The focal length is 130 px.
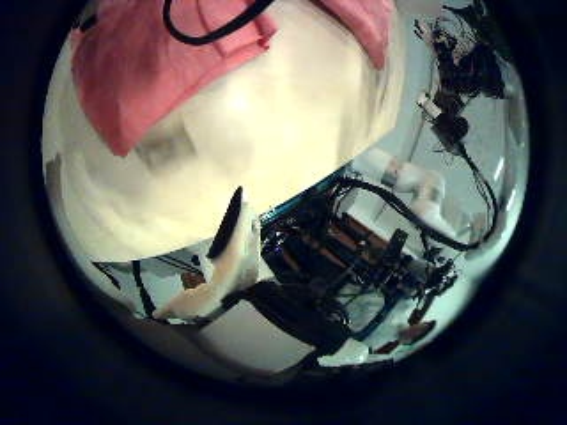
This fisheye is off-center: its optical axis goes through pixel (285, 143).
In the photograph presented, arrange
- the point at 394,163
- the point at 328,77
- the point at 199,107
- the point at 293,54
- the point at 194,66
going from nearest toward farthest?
the point at 194,66 → the point at 199,107 → the point at 293,54 → the point at 328,77 → the point at 394,163

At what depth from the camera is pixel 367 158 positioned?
0.365m

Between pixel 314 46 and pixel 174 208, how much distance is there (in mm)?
228

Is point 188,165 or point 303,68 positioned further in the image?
point 303,68

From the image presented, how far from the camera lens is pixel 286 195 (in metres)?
0.200

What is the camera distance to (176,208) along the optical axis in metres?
0.100

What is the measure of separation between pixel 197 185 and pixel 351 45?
0.277m

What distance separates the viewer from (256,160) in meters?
0.141

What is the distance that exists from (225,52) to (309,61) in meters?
0.097

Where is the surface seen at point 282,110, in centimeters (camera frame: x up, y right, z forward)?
(3.4, -0.3, 13.9)

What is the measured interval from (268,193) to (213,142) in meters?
0.103

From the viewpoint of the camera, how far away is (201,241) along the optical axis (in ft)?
0.457

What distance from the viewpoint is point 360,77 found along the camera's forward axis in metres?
0.211

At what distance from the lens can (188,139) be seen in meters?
0.093

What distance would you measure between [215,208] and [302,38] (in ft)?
0.680

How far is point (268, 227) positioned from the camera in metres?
0.294

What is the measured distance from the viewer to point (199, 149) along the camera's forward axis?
101 millimetres

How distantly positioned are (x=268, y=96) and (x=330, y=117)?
0.363 feet

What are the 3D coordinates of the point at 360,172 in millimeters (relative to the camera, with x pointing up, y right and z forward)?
(-94, 241, 391)

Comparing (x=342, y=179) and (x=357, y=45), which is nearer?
(x=357, y=45)

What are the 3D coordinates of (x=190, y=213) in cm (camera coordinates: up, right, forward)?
(-7.4, -10.0, 11.2)

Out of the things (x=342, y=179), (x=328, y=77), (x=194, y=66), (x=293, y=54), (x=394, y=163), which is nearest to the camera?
(x=194, y=66)

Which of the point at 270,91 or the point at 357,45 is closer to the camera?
the point at 270,91
